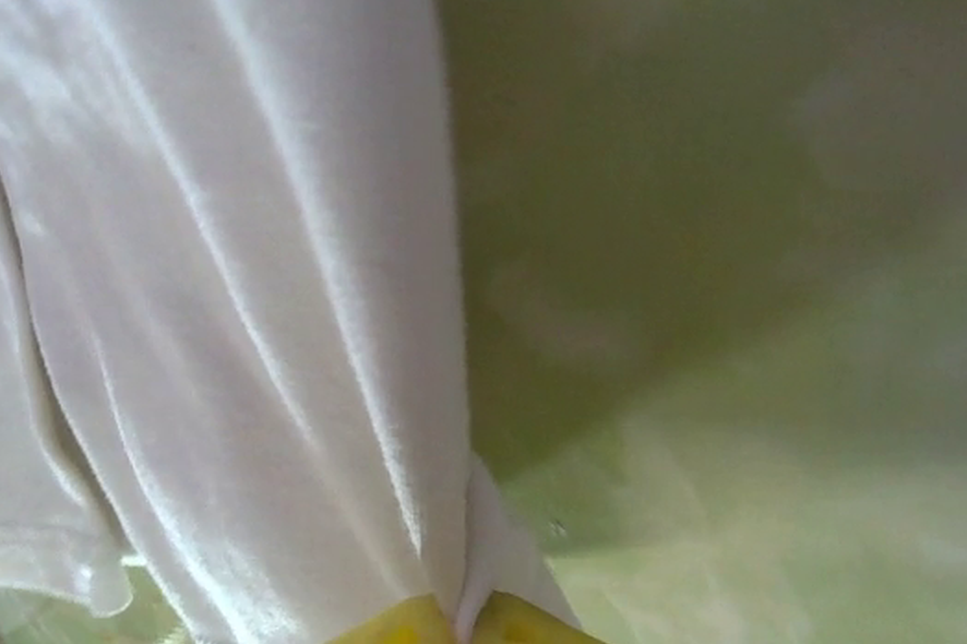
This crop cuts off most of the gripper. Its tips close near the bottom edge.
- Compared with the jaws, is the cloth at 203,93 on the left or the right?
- The cloth at 203,93? left.
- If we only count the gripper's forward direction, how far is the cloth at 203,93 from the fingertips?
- Estimated 6.2 centimeters.
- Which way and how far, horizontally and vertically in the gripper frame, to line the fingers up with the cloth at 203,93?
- The gripper should go 4.4 centimeters to the left and 6.1 centimeters up.
